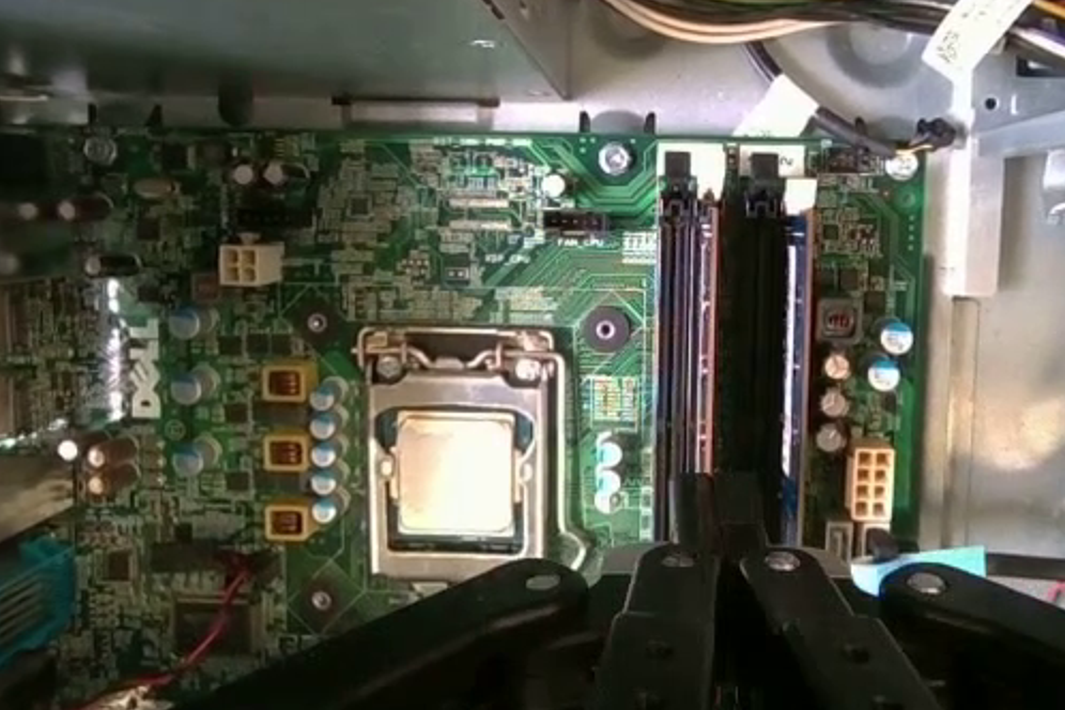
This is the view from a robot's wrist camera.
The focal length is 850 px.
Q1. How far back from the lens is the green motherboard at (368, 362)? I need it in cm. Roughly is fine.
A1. Roughly 22 cm.

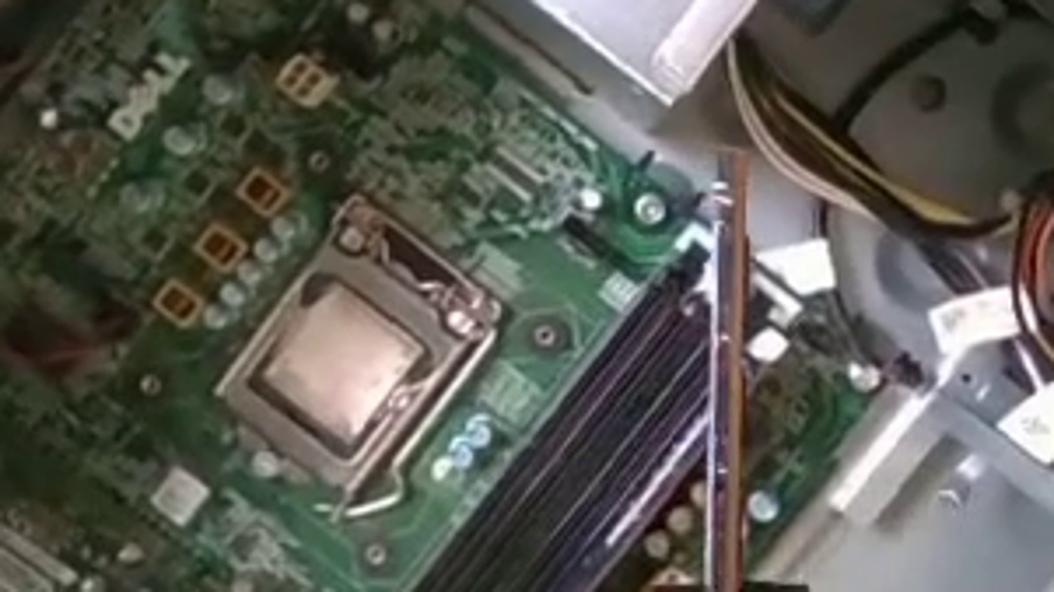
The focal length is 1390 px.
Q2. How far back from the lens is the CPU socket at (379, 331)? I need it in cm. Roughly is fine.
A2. Roughly 36 cm.

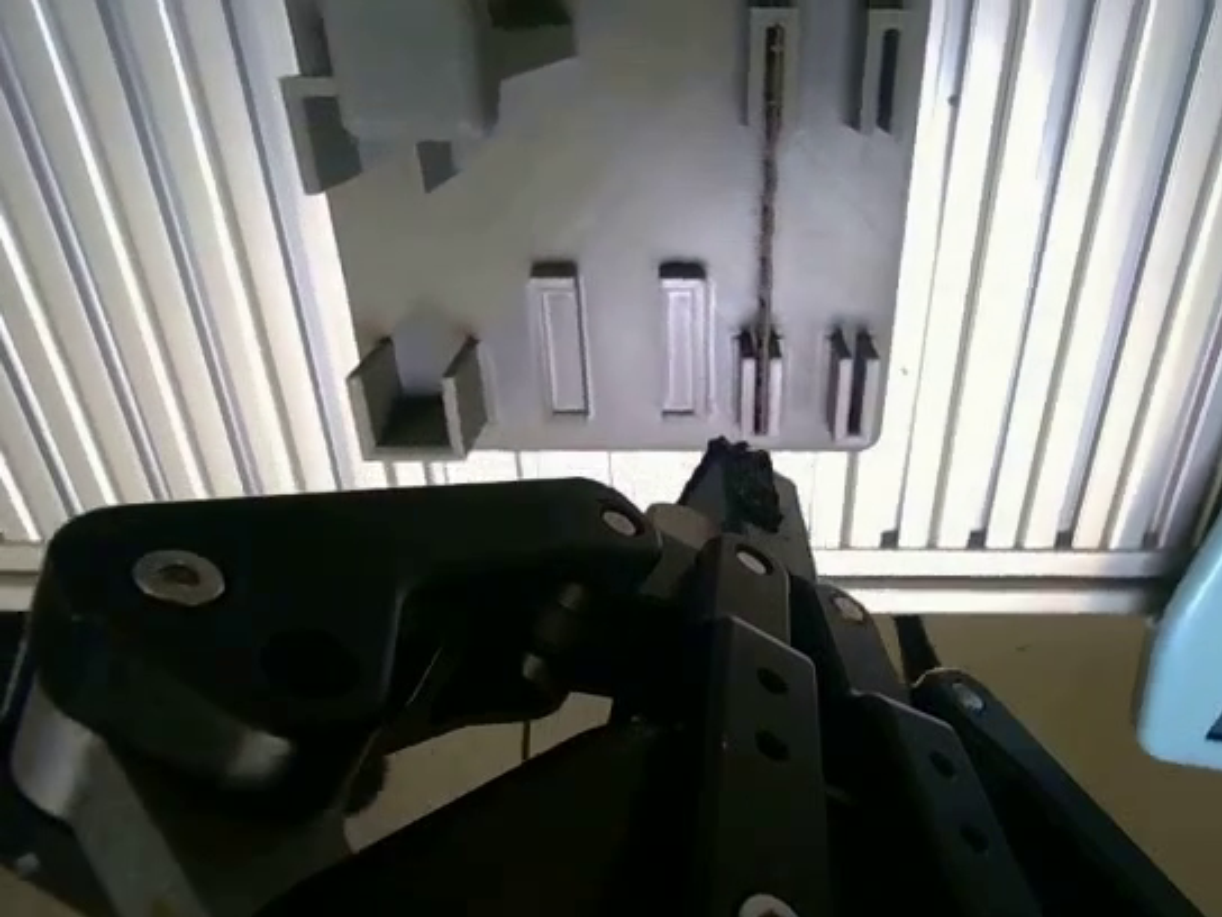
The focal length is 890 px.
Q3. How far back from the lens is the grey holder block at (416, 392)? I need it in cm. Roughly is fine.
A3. Roughly 35 cm.

